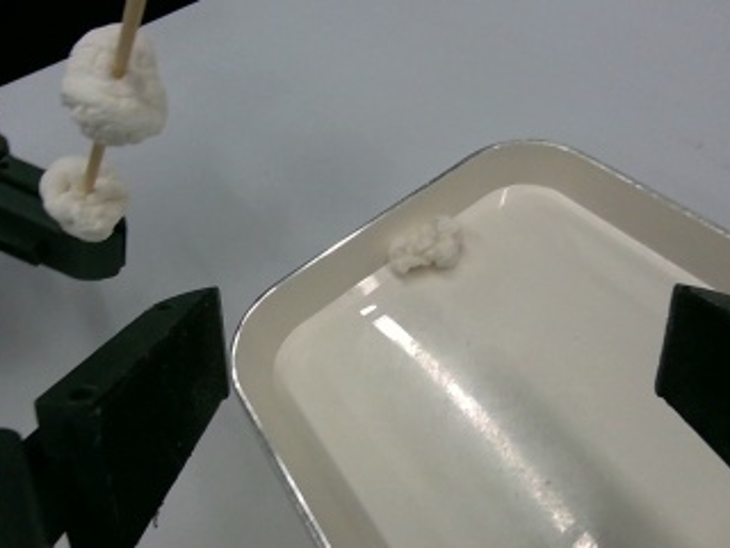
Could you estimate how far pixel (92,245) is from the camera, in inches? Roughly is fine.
around 6 inches
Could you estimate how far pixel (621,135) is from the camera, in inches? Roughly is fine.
around 8 inches
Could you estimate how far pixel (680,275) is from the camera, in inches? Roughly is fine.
around 6 inches
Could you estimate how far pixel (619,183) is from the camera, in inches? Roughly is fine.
around 7 inches
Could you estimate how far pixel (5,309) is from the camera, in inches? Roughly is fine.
around 9 inches
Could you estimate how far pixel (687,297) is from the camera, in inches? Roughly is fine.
around 3 inches
